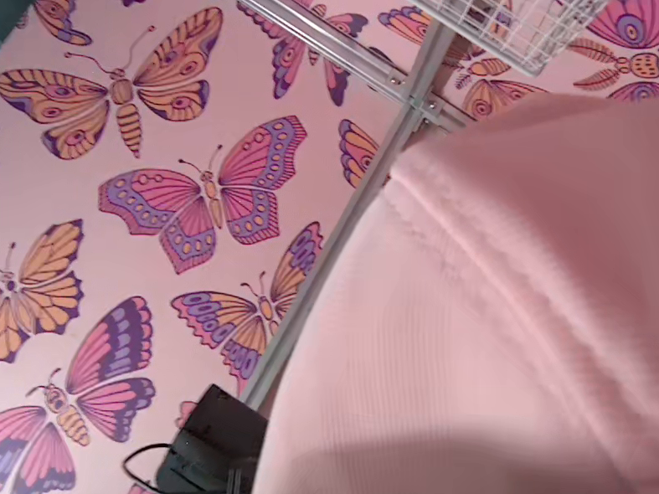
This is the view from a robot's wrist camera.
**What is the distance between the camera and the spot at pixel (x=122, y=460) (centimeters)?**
around 78.9 centimeters

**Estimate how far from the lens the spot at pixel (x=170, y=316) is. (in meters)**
around 0.808 meters

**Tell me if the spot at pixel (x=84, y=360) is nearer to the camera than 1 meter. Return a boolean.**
true

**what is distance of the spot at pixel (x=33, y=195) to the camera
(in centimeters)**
around 82.4 centimeters

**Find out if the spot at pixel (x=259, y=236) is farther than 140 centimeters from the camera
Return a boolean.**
false

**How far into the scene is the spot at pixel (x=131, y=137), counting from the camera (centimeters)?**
around 83.0 centimeters

